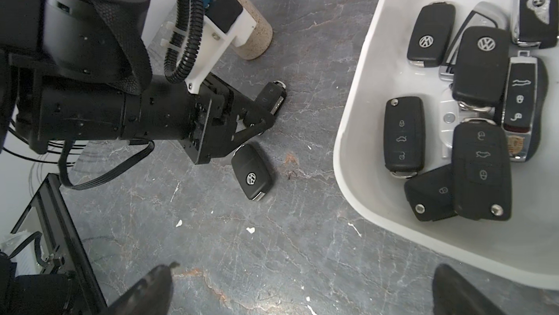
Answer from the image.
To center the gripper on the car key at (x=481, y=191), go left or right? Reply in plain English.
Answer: The car key at (x=481, y=191) is positioned to the gripper's right.
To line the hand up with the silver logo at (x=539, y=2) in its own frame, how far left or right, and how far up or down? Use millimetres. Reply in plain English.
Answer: The sideways and vertical offset from the gripper's axis to the silver logo at (x=539, y=2) is 190 mm right and 69 mm up.
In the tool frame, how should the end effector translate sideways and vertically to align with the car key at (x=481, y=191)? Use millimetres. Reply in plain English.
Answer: The sideways and vertical offset from the gripper's axis to the car key at (x=481, y=191) is 119 mm right and 34 mm down.
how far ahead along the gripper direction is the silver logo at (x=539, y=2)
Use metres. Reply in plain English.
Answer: Moving straight along its axis, the tool tip reaches the level of the silver logo at (x=539, y=2) after 0.170 m.
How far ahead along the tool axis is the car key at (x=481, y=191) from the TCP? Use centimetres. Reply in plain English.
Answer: For the fingertips to be even with the car key at (x=481, y=191), the arm must advance 7.8 cm.
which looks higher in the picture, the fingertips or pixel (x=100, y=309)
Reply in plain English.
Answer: The fingertips are higher in the picture.
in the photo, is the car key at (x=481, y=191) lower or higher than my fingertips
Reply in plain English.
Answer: The car key at (x=481, y=191) is higher in the photo.
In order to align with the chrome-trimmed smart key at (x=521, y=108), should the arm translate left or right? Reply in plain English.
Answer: The chrome-trimmed smart key at (x=521, y=108) lies to the gripper's right.
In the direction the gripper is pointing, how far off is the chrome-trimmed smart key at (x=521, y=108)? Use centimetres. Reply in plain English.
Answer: Projected onto the approach axis, the distance from the fingertips to the chrome-trimmed smart key at (x=521, y=108) comes to 11.6 cm.
